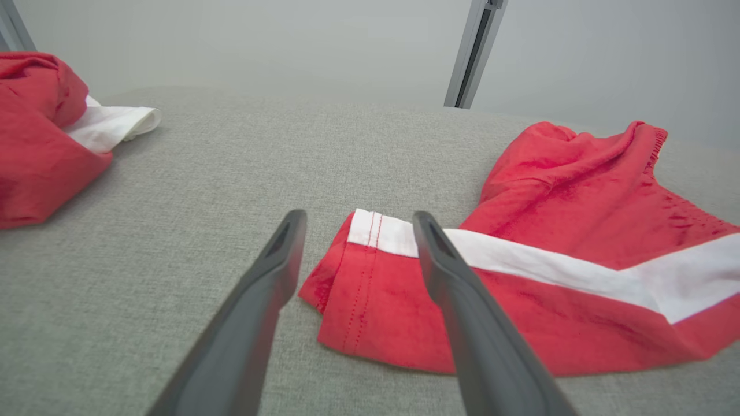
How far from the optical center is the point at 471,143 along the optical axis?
0.30 metres

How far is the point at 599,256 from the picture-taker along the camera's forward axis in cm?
17.6

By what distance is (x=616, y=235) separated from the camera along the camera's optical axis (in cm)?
18.4

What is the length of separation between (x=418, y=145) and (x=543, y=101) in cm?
57.3

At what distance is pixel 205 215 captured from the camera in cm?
18.9

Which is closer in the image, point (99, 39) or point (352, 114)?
point (352, 114)

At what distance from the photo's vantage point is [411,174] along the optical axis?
244 mm

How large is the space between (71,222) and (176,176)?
0.07 m

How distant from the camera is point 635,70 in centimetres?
62.3

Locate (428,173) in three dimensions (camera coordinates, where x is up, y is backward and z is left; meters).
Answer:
(0.022, -0.249, -0.051)

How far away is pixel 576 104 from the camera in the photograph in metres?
0.68

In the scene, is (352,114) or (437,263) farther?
(352,114)

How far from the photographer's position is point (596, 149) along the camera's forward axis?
0.741ft

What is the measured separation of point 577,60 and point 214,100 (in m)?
0.74

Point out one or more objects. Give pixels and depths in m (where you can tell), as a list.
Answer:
- red cloth (40,126)
- garment (520,260): 0.144 m

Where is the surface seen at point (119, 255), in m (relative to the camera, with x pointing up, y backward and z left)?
(-0.034, -0.161, 0.149)

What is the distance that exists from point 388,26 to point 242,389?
0.66m
